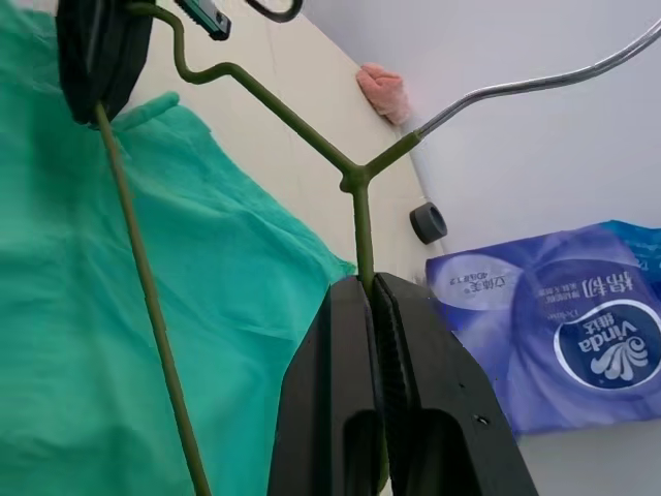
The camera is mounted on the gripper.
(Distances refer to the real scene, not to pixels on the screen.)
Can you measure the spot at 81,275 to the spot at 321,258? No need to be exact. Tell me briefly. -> The distance is about 22 cm.
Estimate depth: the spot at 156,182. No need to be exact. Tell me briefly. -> It's 28 cm away.
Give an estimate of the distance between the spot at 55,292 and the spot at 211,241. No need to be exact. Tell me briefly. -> 11 cm
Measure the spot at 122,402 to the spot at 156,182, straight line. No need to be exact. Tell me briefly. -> roughly 15 cm
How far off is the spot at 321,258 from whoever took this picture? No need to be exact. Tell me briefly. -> Around 39 cm.
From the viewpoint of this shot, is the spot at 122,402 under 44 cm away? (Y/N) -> Y.
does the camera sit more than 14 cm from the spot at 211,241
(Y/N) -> Y.
